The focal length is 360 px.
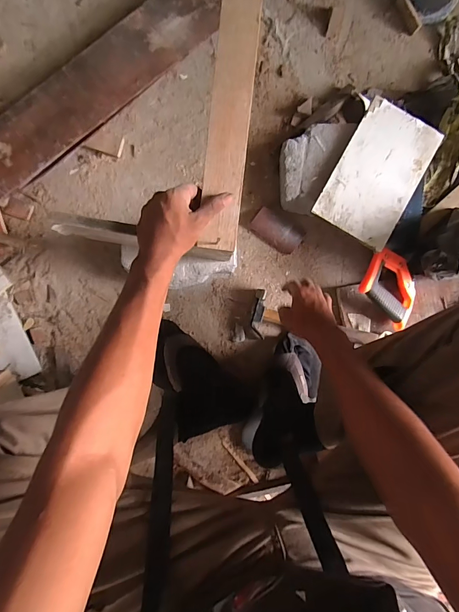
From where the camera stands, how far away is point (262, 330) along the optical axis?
716 mm

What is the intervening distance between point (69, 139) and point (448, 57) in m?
0.772

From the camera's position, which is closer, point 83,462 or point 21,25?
point 83,462

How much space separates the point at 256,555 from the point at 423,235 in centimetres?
63.6

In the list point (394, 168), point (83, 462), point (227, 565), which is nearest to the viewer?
point (83, 462)

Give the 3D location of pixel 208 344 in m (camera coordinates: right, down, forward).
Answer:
(-0.038, 0.077, 0.718)

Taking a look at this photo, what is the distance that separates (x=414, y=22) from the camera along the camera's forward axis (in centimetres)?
68.5

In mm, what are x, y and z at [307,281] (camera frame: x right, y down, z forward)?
(139, -44, 620)

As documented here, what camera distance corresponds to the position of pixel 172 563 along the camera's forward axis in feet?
1.254

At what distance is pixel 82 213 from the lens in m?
0.708

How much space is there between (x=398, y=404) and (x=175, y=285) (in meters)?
0.434

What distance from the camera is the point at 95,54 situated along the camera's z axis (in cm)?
65.9

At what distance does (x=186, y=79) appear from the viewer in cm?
70.2

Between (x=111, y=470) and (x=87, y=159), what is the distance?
0.602 metres

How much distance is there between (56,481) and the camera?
0.896 ft

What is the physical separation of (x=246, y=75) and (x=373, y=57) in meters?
0.418

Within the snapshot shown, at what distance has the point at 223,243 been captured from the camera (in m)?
0.482

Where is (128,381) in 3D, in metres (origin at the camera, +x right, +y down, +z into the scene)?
(-0.093, 0.071, 0.344)

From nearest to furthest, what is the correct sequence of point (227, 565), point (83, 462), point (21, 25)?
point (83, 462) < point (227, 565) < point (21, 25)

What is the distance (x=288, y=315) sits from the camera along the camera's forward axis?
58.0 cm

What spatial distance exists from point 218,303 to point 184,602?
18.31 inches

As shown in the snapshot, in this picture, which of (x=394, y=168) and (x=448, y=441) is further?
(x=394, y=168)
